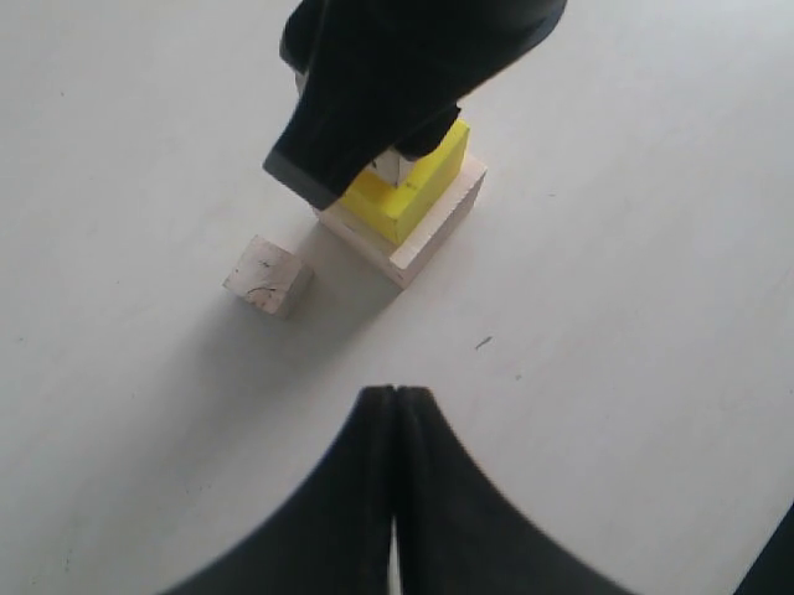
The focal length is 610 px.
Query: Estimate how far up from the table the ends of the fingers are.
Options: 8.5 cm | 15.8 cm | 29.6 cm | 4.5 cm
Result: 29.6 cm
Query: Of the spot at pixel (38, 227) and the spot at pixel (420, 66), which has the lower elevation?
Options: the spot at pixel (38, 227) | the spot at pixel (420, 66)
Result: the spot at pixel (38, 227)
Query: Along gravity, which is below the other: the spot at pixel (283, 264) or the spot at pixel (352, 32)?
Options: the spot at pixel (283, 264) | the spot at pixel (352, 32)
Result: the spot at pixel (283, 264)
